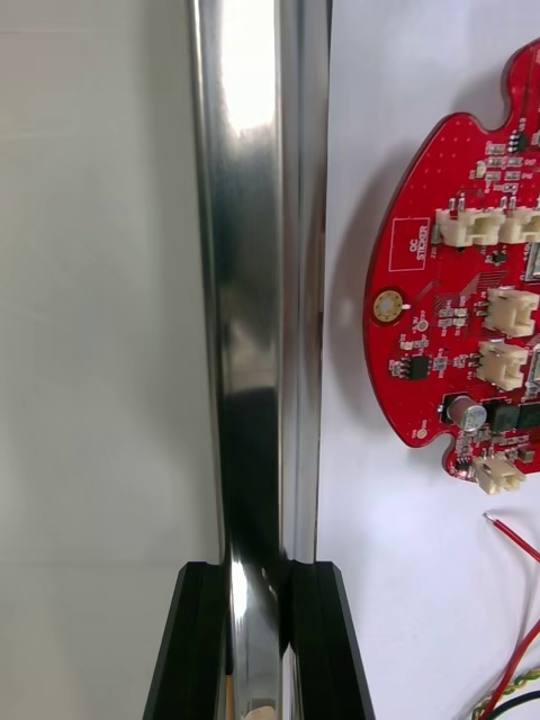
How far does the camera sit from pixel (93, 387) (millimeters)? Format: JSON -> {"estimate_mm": 111}
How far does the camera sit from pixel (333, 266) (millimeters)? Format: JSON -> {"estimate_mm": 105}
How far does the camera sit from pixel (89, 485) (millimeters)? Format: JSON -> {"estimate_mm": 122}
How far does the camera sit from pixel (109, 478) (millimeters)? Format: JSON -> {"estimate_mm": 121}
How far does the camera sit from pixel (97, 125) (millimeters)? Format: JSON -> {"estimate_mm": 90}
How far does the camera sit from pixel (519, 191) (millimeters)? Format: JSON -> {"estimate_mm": 96}
